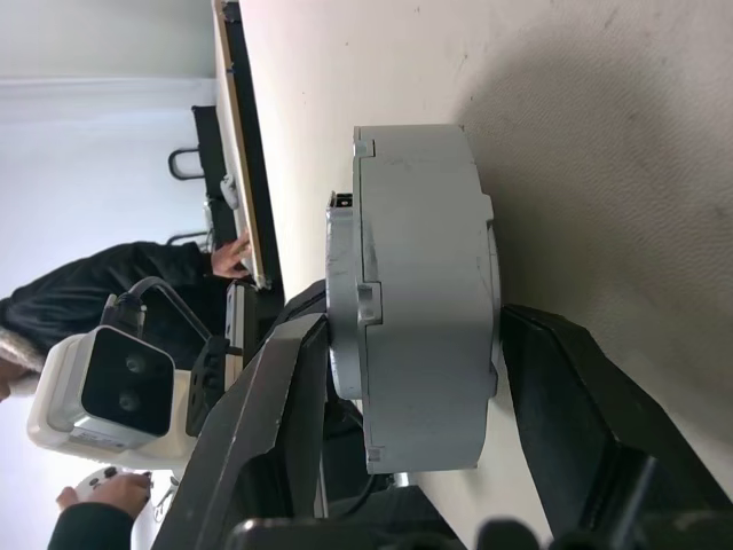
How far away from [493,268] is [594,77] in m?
0.044

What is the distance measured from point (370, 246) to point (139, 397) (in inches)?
5.43

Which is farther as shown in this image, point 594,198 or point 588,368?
point 594,198

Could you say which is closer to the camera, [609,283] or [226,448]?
[226,448]

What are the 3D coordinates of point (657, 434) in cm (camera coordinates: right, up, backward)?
(4.2, -2.3, -6.2)

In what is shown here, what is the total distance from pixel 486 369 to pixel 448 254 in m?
0.024

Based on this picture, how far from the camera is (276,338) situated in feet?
0.284

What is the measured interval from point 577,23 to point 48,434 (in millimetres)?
200

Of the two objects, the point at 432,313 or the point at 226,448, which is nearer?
the point at 226,448

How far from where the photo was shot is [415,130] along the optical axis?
0.112m

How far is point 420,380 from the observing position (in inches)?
3.60

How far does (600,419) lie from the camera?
6.4 centimetres

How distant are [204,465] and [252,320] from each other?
0.148 meters

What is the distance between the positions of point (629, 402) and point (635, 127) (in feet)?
0.168

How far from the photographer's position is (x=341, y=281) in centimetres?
9.7

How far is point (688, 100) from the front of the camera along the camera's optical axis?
2.86 inches

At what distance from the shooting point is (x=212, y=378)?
19.1cm

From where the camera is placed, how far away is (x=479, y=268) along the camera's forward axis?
0.089 meters

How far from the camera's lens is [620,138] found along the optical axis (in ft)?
0.286

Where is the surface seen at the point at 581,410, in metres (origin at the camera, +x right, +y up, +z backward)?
(0.033, -0.021, -0.067)

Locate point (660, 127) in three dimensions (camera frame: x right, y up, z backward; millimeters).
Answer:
(53, 26, -79)
